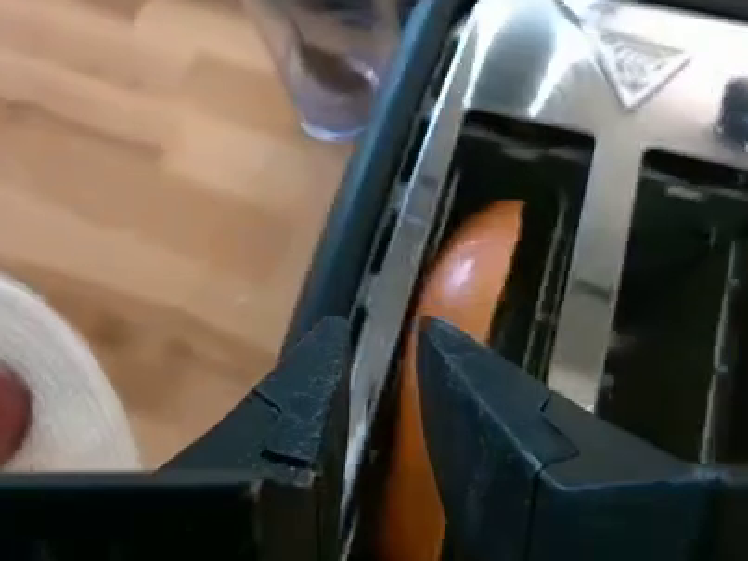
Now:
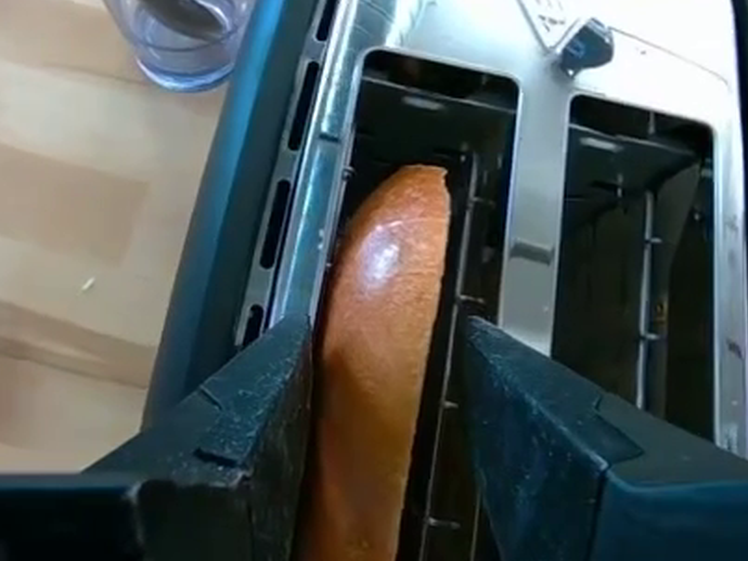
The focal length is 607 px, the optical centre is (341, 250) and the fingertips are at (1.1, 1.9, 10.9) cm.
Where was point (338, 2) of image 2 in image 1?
[448, 72]
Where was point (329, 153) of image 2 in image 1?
[428, 191]
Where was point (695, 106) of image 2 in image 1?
out of view
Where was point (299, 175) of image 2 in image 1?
[402, 208]
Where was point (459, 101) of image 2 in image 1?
[545, 152]
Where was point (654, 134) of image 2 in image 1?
[742, 185]
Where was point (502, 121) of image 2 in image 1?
[581, 170]
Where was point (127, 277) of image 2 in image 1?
[272, 296]
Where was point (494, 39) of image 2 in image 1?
[578, 101]
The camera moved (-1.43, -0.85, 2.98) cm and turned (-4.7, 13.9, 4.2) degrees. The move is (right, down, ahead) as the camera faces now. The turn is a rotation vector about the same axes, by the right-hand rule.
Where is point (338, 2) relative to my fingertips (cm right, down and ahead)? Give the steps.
In image 1: (448, 72)
Lens distortion: small
Corrected for the turn = (448, 72) rotated by (4.7, -13.9, -4.2) degrees = (285, 16)
Shift in x = 285 - 338 = -53 px
Pixels from centre = 285 - 341 = -56 px
Depth = (focal length × move right - pixels from centre × move ahead) / shift = (607 × (-1.43) - (-56) × 2.98) / (-53) = (-868.01 - (-166.88)) / (-53) = -701.13 / (-53) = 13.2 cm
Right of the camera = (x - centre x) × depth / focal length = (338 - 341) × 13.2 / 607 = -0.1 cm
Down from the camera = (y - centre y) × depth / focal length = (2 - 250) × 13.2 / 607 = -5.4 cm
From the fingertips = (right, down, depth) - fingertips = (-0.1, -5.4, 13.2) - (1.1, 1.9, 10.9) = (-1.2, -7.3, 2.3) cm
Between the fingers? no
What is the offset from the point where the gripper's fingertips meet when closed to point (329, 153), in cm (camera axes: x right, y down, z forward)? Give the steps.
In image 1: (428, 191)
Lens distortion: small
Corrected for the turn = (428, 191) rotated by (4.7, -13.9, -4.2) degrees = (274, 140)
Shift in x = 274 - 329 = -55 px
Pixels from centre = 274 - 341 = -67 px
Depth = (focal length × move right - pixels from centre × move ahead) / shift = (607 × (-1.43) - (-67) × 2.98) / (-55) = (-868.01 - (-199.66)) / (-55) = -668.35 / (-55) = 12.2 cm
Right of the camera = (x - centre x) × depth / focal length = (329 - 341) × 12.2 / 607 = -0.2 cm
Down from the camera = (y - centre y) × depth / focal length = (153 - 250) × 12.2 / 607 = -1.9 cm
From the fingertips = (right, down, depth) - fingertips = (-0.2, -1.9, 12.2) - (1.1, 1.9, 10.9) = (-1.3, -3.8, 1.3) cm
Between the fingers? no
